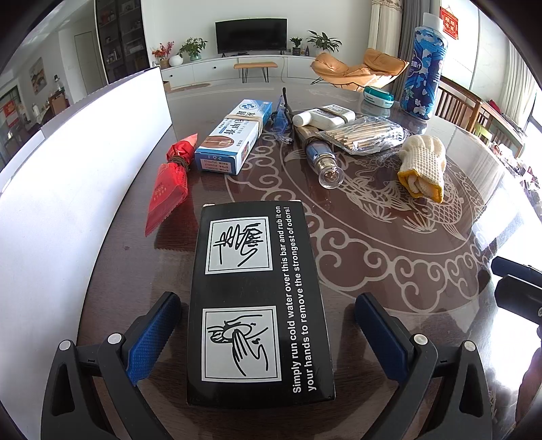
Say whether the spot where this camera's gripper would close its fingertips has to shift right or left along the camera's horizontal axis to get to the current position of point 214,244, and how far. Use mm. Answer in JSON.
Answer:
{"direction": "left", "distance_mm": 25}

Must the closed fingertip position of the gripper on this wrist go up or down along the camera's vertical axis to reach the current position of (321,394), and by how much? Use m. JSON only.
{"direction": "down", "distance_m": 0.025}

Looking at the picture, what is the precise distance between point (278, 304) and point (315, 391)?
0.130 ft

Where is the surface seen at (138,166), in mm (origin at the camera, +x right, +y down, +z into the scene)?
(-147, -79, 199)

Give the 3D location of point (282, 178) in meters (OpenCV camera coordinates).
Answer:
(0.014, -0.050, 0.182)

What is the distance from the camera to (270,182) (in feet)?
0.585

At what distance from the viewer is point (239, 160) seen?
0.582 ft

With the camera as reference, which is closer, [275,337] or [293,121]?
[275,337]

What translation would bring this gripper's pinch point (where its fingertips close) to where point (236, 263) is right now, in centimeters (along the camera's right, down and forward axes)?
(-1.3, -2.2, -3.7)

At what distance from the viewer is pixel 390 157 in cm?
21.4

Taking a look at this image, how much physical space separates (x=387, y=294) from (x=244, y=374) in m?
0.103

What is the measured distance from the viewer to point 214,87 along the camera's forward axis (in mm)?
404

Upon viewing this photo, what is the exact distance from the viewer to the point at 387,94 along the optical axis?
326mm

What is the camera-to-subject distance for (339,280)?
0.124 metres

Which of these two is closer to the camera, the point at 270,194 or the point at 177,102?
the point at 270,194

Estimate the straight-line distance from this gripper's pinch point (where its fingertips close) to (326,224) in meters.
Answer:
0.065

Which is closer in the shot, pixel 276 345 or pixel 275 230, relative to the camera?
pixel 276 345

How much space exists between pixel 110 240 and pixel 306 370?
0.174 metres

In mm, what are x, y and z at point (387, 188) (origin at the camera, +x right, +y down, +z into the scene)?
(120, -46, 178)

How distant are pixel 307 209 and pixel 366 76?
5.870 feet

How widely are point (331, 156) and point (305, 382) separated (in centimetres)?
16.7

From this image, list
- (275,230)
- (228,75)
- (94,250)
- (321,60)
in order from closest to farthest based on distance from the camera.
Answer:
(275,230) < (94,250) < (321,60) < (228,75)

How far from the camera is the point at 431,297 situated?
11.2cm

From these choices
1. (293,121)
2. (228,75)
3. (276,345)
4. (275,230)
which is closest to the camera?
(276,345)

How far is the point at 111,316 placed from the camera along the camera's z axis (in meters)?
0.106

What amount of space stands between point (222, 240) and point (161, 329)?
0.055 meters

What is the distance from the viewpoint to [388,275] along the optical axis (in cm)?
12.4
